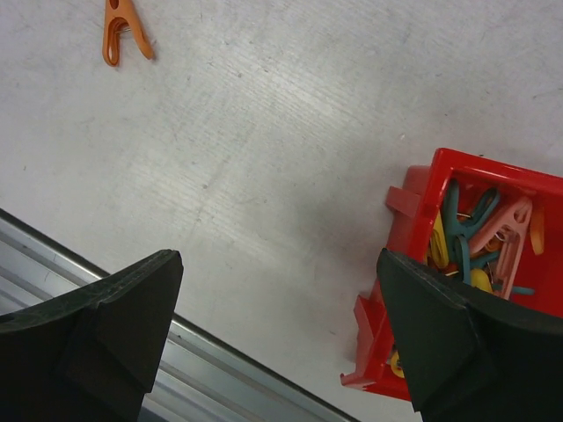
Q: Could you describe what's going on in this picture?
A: A red plastic bin holding a jumble of colorful clips sits on a pale, speckled surface, and a lone orange clip lies near the top left. Two black gripper fingers reach in from the bottom of the view. A ribbed metallic strip runs diagonally across the lower left.
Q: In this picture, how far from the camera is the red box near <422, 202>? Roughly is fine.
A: 0.19 metres from the camera.
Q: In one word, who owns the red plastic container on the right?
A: Unknown
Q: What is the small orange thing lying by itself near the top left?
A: A small spring clamp or clip
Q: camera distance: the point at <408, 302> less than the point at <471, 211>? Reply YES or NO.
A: YES.
